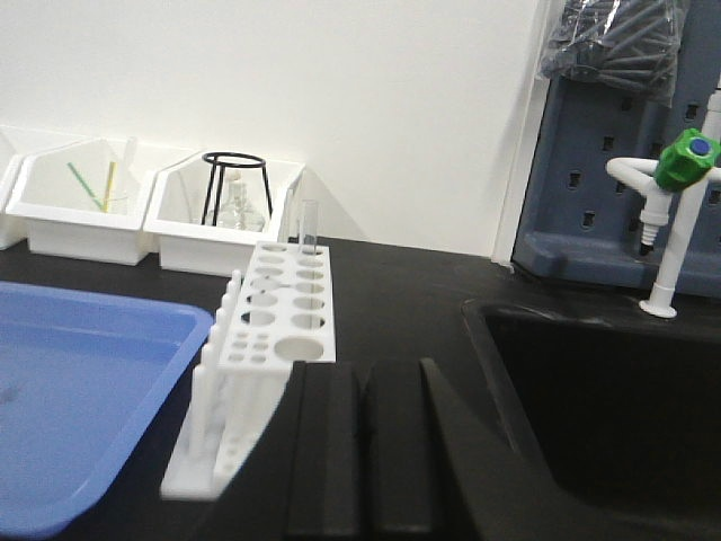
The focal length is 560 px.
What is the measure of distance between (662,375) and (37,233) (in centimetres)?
78.8

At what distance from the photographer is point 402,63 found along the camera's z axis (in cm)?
80.5

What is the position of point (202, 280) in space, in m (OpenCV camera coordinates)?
(-0.186, 0.033, 0.668)

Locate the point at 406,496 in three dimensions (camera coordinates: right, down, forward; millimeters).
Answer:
(7, 34, 78)

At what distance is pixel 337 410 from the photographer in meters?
0.094

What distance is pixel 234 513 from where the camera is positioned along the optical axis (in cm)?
6.9

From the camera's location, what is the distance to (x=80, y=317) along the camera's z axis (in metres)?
0.513

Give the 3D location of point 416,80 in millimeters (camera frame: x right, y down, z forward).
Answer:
(86, -252, 812)

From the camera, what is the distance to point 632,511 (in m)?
0.757

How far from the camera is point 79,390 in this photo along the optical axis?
17.08 inches

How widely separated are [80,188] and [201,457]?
54.6 cm

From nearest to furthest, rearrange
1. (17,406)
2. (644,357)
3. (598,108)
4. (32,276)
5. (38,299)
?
(17,406) < (38,299) < (32,276) < (644,357) < (598,108)

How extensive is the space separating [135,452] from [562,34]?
67.3cm

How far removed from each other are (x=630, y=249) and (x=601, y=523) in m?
0.861

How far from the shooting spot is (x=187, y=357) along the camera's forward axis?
442 millimetres

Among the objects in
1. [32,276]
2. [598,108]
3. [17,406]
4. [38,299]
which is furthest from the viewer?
[598,108]

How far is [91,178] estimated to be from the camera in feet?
2.636

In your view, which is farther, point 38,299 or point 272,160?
point 272,160

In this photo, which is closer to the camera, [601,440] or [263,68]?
[601,440]

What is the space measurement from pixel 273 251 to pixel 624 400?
50.5cm

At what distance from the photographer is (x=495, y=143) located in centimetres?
83.8

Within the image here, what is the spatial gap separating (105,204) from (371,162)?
0.378m
